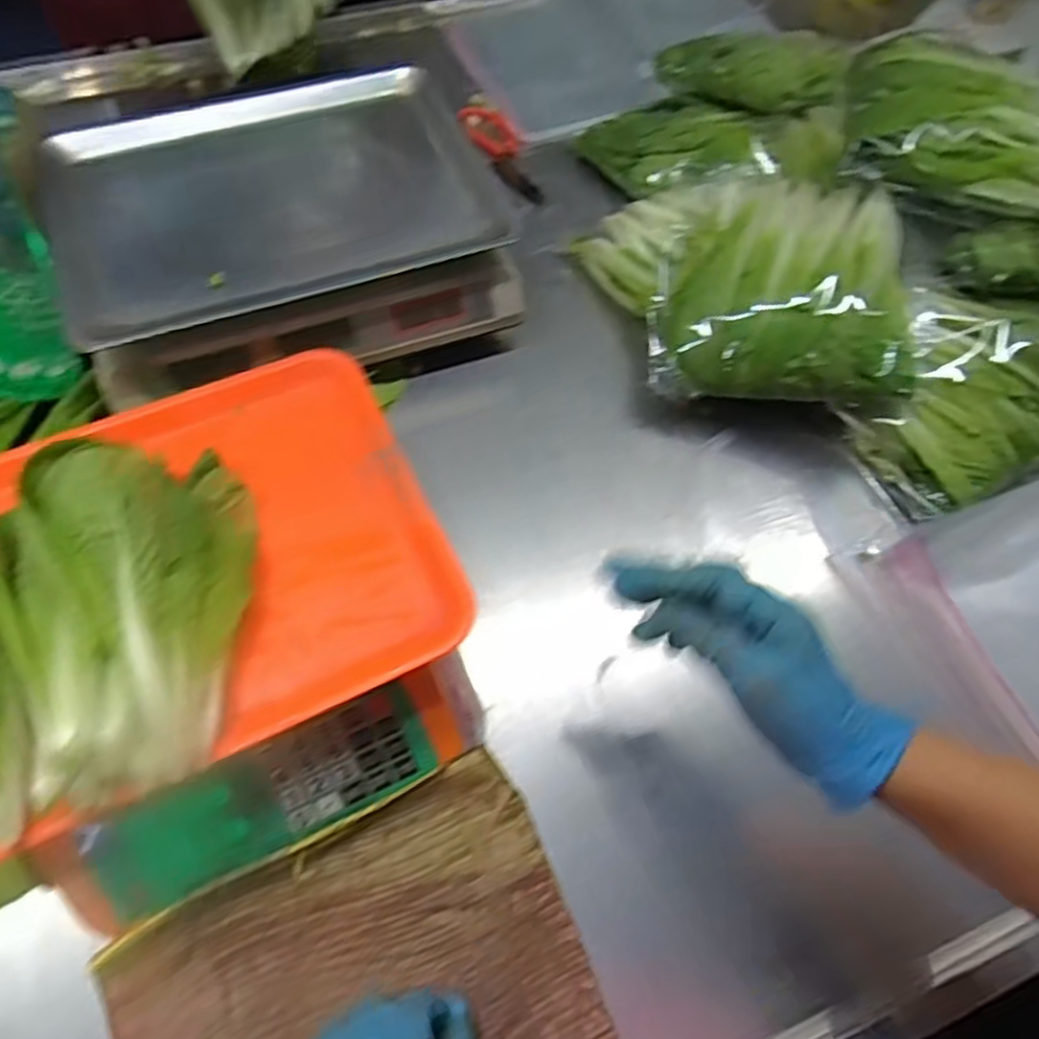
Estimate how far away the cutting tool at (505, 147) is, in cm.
79.2
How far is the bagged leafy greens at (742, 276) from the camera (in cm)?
63.9
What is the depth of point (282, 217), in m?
0.581
